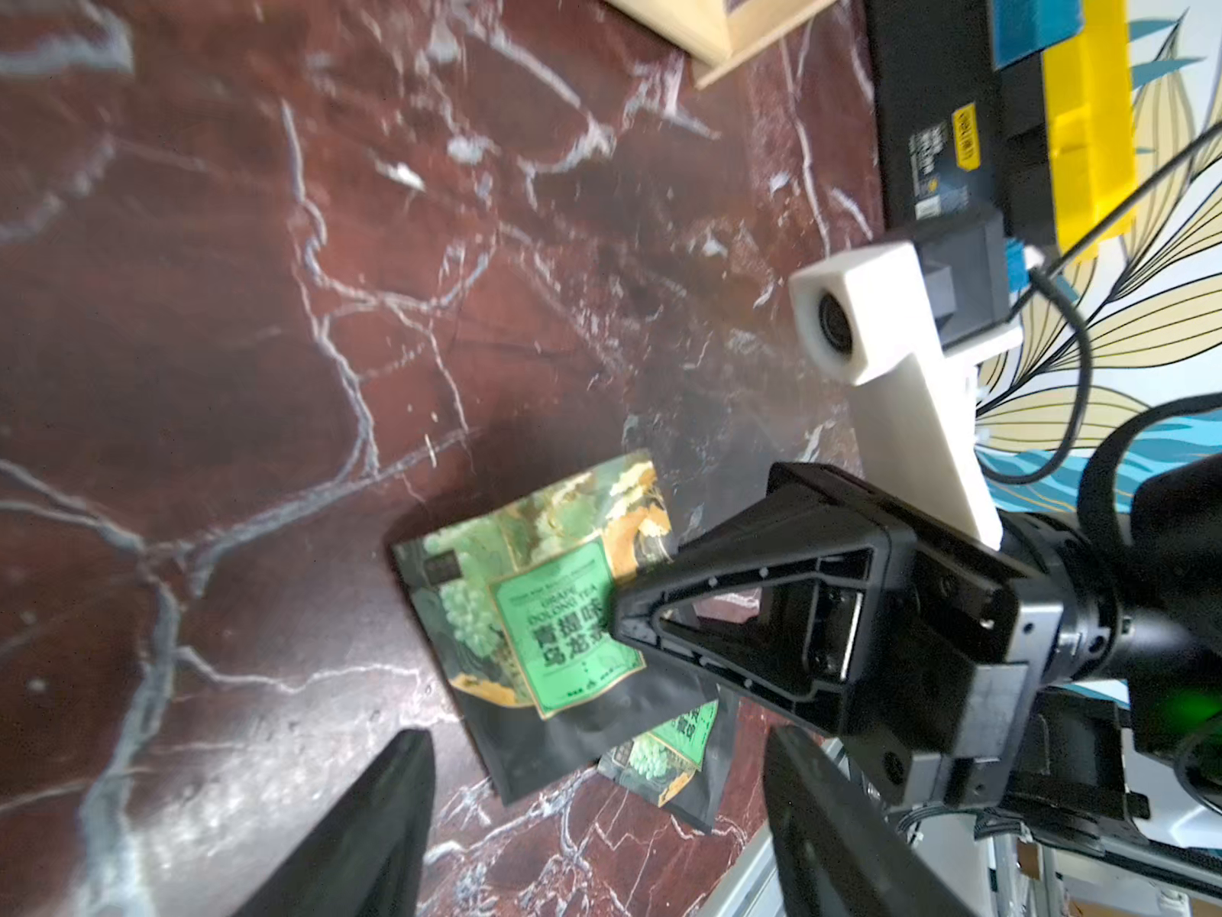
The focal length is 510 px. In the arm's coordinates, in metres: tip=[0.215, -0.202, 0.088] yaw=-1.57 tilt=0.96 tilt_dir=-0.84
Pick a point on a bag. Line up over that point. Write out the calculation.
Bag: at (509, 578)
Where the gripper would land: (400, 664)
Offset right in the image: about 0.021 m
Offset up in the image: about 0.023 m
Image right, in the arm's axes = (cos(yaw), sin(yaw)) = (cos(-1.57), sin(-1.57)) = (0.001, -1.000)
Image up, in the arm's axes = (-sin(yaw), cos(yaw)) = (1.000, 0.001)
Move = offset right * image right + offset up * image up = 0.021 * (0.001, -1.000) + 0.023 * (1.000, 0.001) = (0.023, -0.021) m
Target = tip + move = (0.215, -0.202) + (0.023, -0.021) = (0.238, -0.223) m
Length of the move = sqrt(0.023^2 + (-0.021)^2) = 0.031 m
Lined up to begin with (within 0.02 m)? 0.031 >= 0.02, so no
